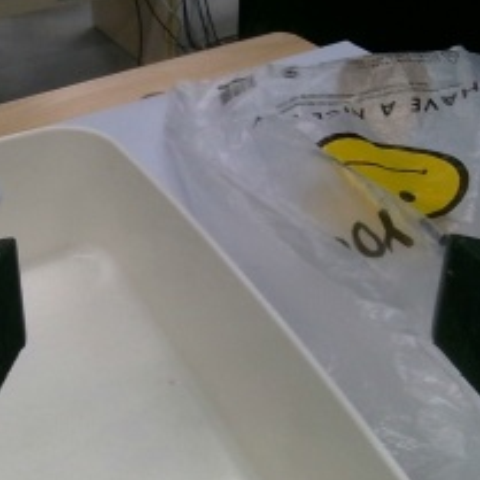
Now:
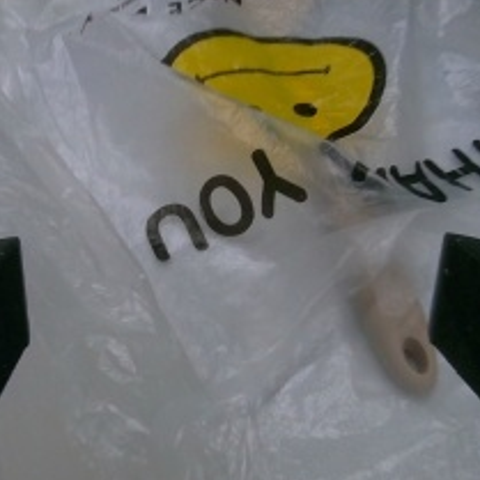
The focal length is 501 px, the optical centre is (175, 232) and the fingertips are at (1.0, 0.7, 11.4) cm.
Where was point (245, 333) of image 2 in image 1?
[383, 315]
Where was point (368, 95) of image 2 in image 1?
[454, 193]
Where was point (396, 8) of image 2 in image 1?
[479, 137]
